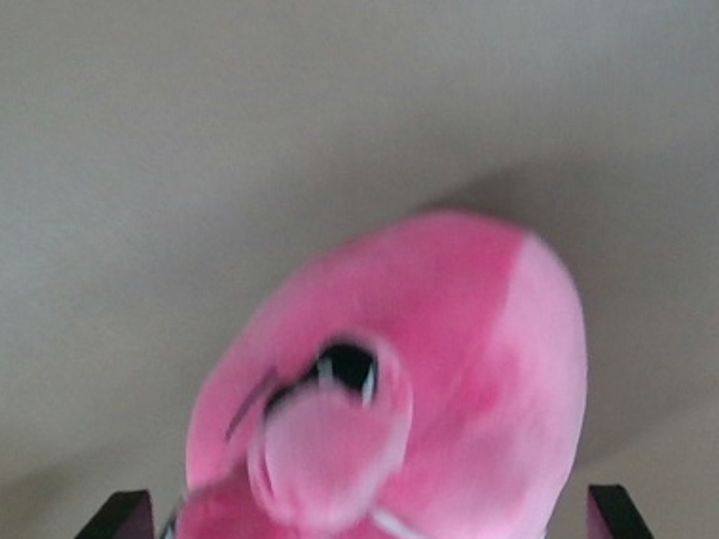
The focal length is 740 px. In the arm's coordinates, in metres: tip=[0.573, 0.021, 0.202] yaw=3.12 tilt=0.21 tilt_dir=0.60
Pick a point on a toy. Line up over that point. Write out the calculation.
Toy: at (384, 433)
Going straight down, the gripper lands at: (397, 431)
Offset right in the image ≈ -0.003 m
Offset up in the image ≈ 0.000 m
Image right, in the arm's axes = (cos(yaw), sin(yaw)) = (cos(3.12), sin(3.12)) = (-1.000, 0.022)
Image up, in the arm's axes = (-sin(yaw), cos(yaw)) = (-0.022, -1.000)
Move = offset right · image right + offset up · image up = -0.003 · (-1.000, 0.022) + 0.000 · (-0.022, -1.000) = (0.003, 0.000) m
Target = tip + move = (0.573, 0.021) + (0.003, 0.000) = (0.576, 0.021) m
Distance to move = √(0.003² + 0.000²) = 0.003 m
Lined up before the move (within 0.02 m)? 0.003 < 0.02, so yes
